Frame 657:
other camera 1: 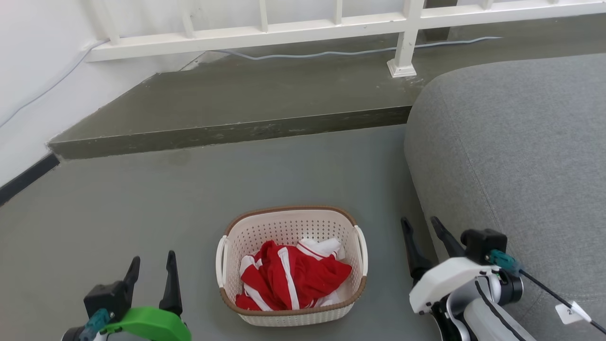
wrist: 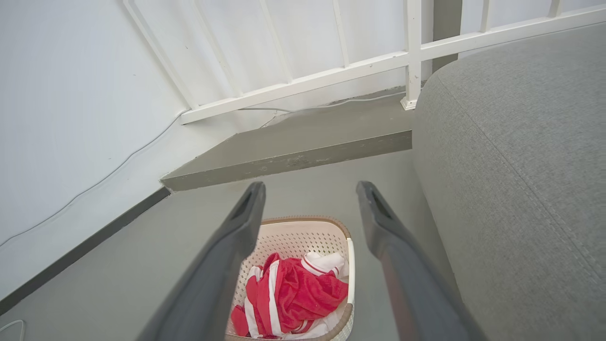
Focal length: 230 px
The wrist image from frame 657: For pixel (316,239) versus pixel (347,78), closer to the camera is pixel (316,239).
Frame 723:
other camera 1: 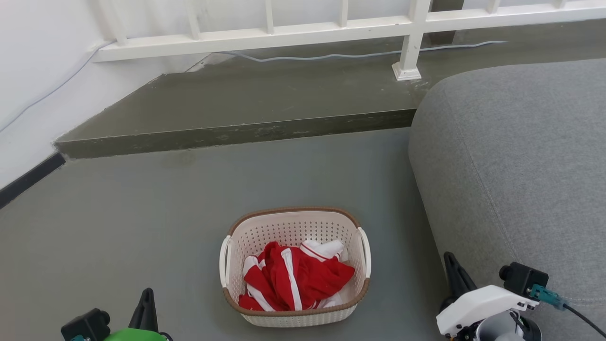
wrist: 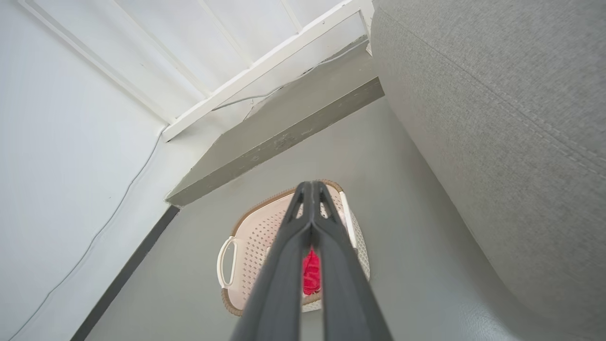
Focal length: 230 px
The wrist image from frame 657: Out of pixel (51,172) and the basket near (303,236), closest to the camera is the basket near (303,236).
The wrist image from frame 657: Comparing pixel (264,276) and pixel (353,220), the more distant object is pixel (353,220).
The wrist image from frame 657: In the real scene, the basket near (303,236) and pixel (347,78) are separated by fifty-two centimetres, point to point.
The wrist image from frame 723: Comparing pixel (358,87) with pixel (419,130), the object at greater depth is pixel (358,87).
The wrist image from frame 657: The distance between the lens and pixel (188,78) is eighty-six centimetres.
